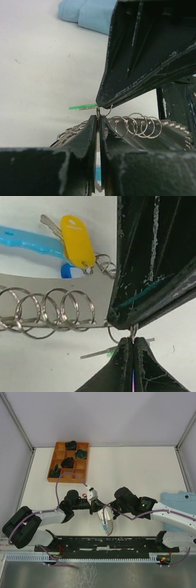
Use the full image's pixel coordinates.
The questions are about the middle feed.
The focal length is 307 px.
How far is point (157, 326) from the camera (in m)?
0.350
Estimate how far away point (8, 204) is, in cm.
23.2
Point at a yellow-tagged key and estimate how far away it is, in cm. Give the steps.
Position in the image: (78, 241)
Edge pixels: (67, 215), (84, 269)
Apparent span = sqrt((84 - 67)^2 + (269 - 215)^2) = 57 px
Real span: about 4.7 cm
Distance = focal length * real span / apparent span = 307 * 4.7 / 57 = 25.3 cm
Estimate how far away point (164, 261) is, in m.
0.131
